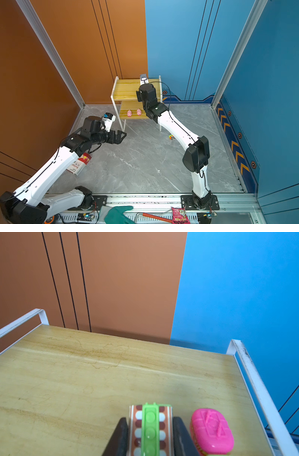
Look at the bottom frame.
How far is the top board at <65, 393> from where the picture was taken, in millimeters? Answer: 164 mm
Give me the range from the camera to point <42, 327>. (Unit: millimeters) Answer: 245 mm
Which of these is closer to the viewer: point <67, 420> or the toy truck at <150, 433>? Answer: the toy truck at <150, 433>
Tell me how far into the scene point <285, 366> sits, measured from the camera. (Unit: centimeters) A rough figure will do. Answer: 37 cm
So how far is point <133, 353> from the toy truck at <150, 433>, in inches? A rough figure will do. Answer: 5 in
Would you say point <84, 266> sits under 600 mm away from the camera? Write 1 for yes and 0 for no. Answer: 1
